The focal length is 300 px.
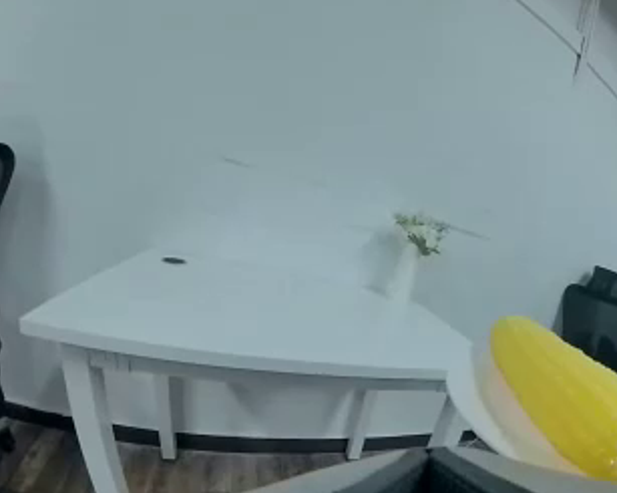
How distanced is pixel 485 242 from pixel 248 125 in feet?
3.37

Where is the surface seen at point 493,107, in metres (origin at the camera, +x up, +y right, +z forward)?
(0.627, 0.724, 1.094)

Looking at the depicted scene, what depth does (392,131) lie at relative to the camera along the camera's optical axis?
3.515 feet

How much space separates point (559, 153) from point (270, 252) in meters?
1.42

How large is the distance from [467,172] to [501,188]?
0.20m

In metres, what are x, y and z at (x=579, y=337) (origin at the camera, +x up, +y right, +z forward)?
(-0.475, 1.489, 1.186)

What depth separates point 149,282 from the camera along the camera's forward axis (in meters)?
0.72

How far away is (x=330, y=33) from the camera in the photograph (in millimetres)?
1004

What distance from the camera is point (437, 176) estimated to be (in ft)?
3.64

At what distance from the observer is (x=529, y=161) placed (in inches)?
44.92

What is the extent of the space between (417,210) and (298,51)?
27.57 inches

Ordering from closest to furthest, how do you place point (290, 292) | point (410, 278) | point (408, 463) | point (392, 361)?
point (408, 463), point (392, 361), point (290, 292), point (410, 278)

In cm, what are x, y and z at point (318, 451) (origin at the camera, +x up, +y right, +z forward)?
(-92.0, -1.0, 122.0)

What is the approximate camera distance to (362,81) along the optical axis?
103.8 centimetres

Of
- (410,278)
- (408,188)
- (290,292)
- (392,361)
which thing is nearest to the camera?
(392,361)

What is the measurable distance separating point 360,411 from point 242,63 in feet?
4.47

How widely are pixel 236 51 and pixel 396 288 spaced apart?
956mm

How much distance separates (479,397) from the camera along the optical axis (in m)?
0.14

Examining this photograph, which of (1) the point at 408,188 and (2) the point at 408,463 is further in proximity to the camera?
(1) the point at 408,188

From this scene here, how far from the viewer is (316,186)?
42.11 inches

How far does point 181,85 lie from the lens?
3.231 feet

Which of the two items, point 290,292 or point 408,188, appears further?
point 408,188

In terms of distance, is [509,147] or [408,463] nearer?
[408,463]
